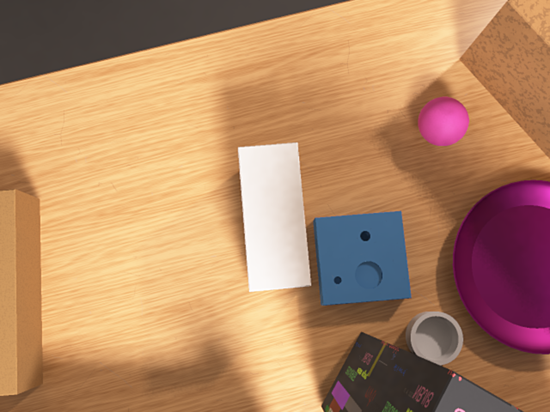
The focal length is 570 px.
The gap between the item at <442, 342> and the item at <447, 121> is 5.2 in.
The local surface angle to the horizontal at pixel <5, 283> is 0 degrees.
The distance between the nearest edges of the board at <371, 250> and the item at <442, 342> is 0.6 in.
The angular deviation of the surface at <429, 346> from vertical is 90 degrees.
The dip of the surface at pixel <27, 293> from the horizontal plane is 90 degrees.
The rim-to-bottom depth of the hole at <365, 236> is 0.5 in.
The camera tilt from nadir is 9 degrees.
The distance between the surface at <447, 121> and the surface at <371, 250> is 4.6 in.
